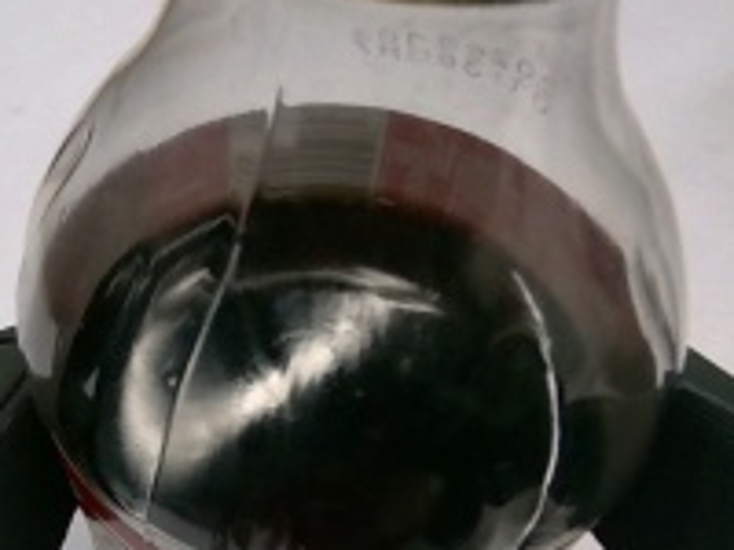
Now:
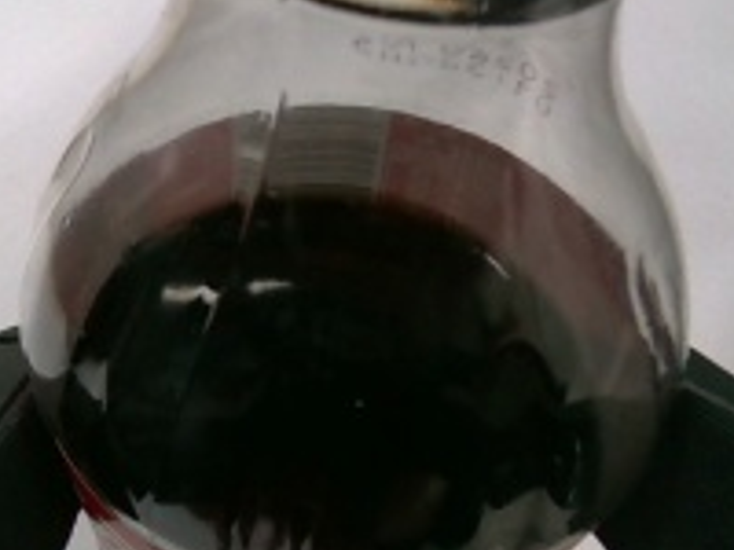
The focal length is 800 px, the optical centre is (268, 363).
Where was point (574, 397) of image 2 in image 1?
on the gripper
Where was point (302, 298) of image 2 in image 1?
moved
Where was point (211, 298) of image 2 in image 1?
moved
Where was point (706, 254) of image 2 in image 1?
out of view
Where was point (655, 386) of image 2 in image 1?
on the gripper
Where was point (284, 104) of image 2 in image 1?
moved
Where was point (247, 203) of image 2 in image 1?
moved
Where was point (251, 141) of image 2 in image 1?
moved
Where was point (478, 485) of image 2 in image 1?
on the gripper
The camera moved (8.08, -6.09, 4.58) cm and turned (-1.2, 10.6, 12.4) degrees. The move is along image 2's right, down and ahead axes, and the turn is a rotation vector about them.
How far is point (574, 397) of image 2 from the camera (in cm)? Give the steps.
Match in image 1: it moves with the camera, so can't triangulate
Depth by eye ≈ 7.3 cm
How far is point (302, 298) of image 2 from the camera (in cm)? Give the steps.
Match in image 1: it moved, so can't triangulate
Depth by eye ≈ 6.7 cm
